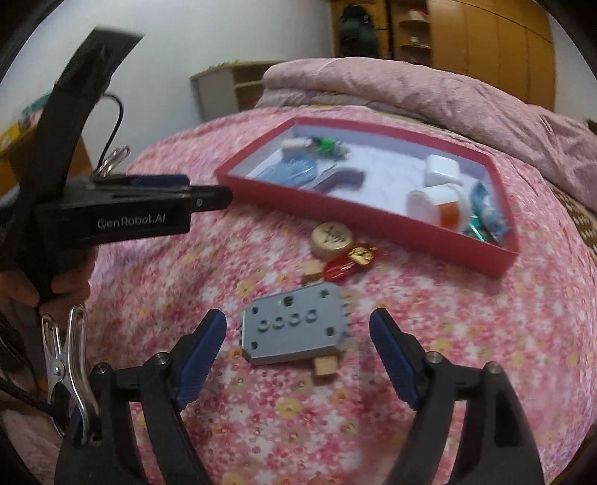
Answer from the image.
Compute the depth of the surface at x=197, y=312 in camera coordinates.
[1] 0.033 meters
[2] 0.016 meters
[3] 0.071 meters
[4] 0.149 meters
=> [4] 0.149 meters
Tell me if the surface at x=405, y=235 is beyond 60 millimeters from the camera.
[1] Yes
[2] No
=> [1] Yes
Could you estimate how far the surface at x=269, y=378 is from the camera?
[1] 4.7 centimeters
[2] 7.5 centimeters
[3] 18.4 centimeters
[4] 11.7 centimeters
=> [4] 11.7 centimeters
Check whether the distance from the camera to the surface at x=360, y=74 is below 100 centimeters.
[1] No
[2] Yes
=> [2] Yes
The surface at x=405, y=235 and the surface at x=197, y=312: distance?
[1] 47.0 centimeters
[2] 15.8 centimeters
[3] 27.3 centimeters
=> [2] 15.8 centimeters
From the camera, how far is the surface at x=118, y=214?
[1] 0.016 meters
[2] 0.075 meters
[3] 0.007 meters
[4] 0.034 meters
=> [2] 0.075 meters
